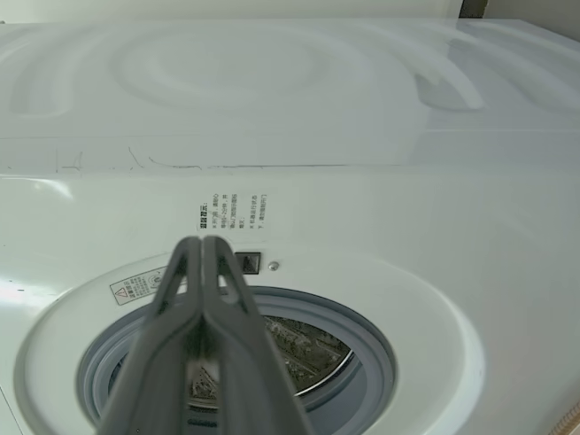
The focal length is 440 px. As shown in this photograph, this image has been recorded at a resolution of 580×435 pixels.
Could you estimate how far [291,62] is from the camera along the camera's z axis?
19.66 inches

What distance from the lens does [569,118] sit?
401 millimetres

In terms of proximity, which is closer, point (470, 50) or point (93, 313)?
point (93, 313)

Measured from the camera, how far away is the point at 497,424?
1.746 ft

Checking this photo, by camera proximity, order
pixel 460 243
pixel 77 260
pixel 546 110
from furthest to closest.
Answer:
pixel 546 110 → pixel 460 243 → pixel 77 260

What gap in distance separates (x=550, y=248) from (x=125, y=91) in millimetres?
375

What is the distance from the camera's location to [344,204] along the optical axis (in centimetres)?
31.6

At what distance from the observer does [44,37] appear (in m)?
0.538

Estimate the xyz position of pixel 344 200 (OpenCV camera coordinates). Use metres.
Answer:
(0.035, -0.012, 0.315)

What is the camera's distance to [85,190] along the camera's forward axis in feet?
0.890

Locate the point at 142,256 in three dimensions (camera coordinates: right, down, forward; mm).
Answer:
(-110, 29, 312)

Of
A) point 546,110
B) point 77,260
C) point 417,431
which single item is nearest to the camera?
point 77,260

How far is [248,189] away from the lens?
11.59 inches

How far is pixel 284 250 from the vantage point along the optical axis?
13.98 inches

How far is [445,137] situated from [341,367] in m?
0.360

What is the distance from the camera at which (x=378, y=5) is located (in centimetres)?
83.5

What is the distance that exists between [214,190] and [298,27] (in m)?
0.462

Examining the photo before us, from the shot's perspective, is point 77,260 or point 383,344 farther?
point 383,344

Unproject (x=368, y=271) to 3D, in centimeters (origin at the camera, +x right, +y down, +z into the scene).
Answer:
(6.3, 4.5, 38.5)

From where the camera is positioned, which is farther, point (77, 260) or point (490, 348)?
point (490, 348)

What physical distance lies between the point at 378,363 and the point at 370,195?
219mm

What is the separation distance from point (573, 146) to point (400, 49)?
11.22 inches

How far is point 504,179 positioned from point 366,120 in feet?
0.346
